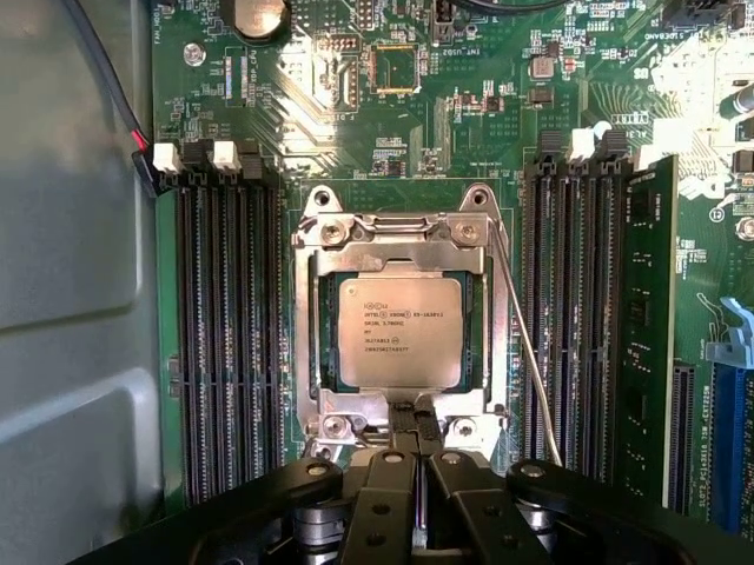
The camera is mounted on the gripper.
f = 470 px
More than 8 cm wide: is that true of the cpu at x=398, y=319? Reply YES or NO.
NO.
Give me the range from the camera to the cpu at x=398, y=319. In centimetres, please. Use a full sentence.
The distance from the camera to the cpu at x=398, y=319 is 15.9 cm.
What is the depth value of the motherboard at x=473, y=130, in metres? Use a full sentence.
From where the picture was taken, the motherboard at x=473, y=130 is about 0.162 m away.
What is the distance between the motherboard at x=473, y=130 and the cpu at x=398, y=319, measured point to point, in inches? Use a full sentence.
In the real scene, the motherboard at x=473, y=130 and the cpu at x=398, y=319 are separated by 2.8 in, point to point.
